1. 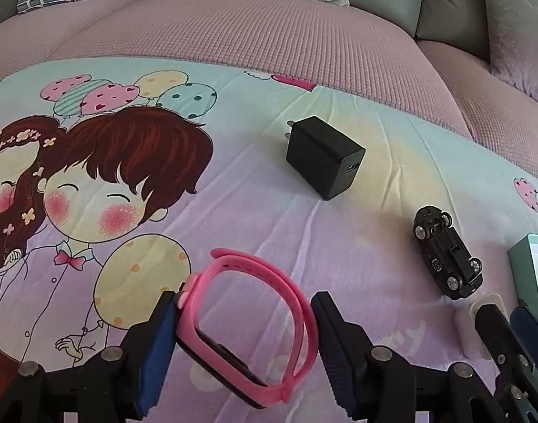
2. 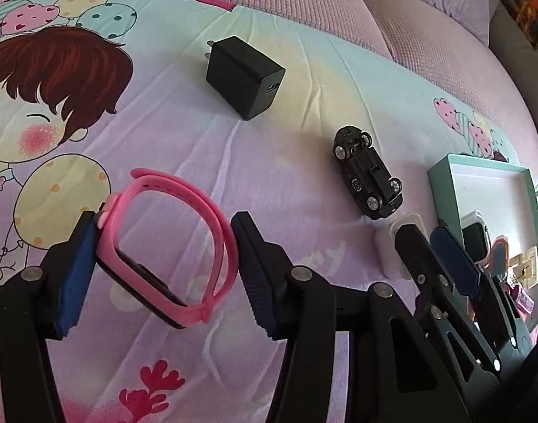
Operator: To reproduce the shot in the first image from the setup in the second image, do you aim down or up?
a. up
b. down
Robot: a
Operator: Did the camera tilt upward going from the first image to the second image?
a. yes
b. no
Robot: b
